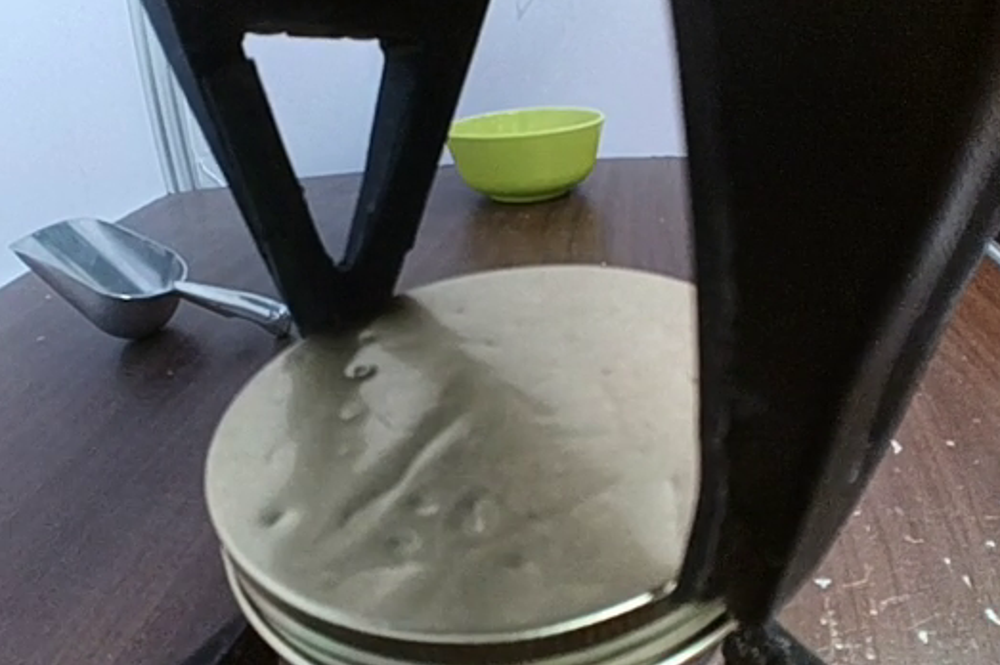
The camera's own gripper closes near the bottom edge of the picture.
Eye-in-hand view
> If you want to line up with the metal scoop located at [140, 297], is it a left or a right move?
left
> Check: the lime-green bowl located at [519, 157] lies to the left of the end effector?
No.
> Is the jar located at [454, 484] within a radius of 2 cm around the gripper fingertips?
No.
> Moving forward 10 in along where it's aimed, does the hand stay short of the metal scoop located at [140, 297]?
No.
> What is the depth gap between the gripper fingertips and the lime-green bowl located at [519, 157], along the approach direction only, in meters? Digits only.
0.34
